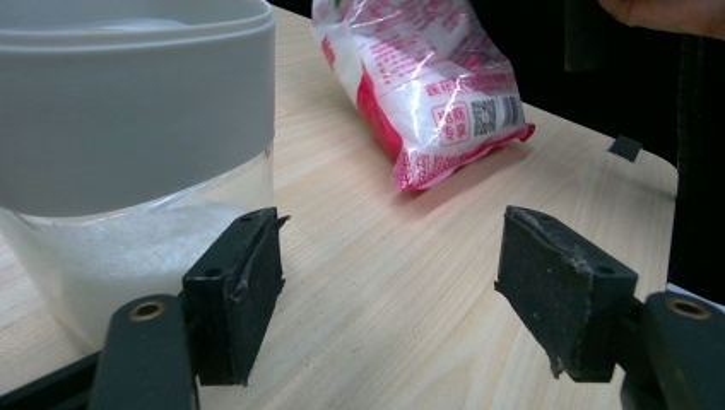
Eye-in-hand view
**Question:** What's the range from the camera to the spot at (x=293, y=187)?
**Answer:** 20.8 centimeters

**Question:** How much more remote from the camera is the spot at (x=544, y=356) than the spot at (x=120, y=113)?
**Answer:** 7.7 centimeters

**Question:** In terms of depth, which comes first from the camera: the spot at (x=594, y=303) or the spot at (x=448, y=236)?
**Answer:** the spot at (x=594, y=303)

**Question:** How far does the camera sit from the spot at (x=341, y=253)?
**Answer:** 17.5 centimeters

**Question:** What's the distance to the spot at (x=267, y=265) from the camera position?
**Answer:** 8.7 centimeters

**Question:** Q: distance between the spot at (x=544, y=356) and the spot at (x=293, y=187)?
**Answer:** 14.6 centimeters

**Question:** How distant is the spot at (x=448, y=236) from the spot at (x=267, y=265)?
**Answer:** 12.9 centimeters

